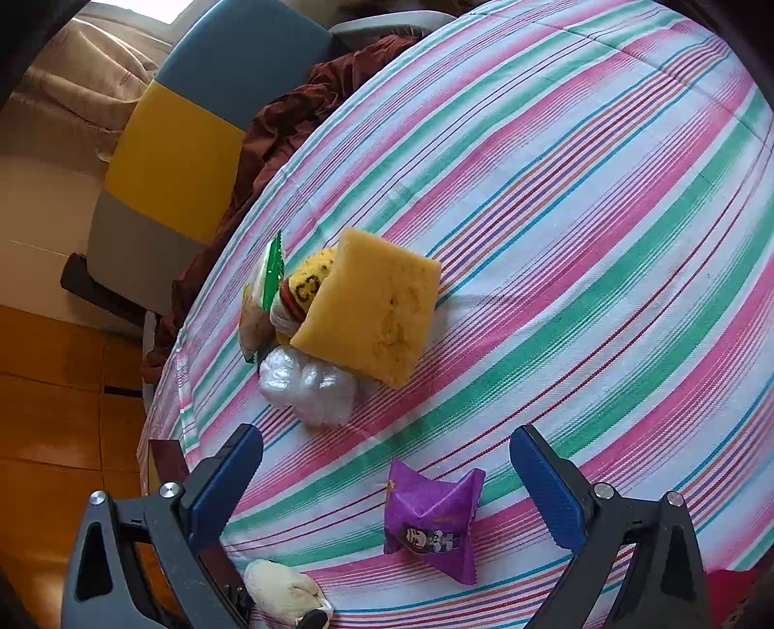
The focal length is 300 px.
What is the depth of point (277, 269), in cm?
18.5
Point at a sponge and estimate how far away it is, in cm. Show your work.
Location: (369, 317)
Edges: (346, 369), (398, 246)
Apparent size = √((398 − 346)² + (369 − 246)²) = 134 px
Physical size ≈ 6.4 cm
Distance from the camera = focal length × physical size / apparent size = 300 × 6.4 / 134 = 14.3 cm
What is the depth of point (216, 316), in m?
0.33
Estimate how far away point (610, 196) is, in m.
0.11
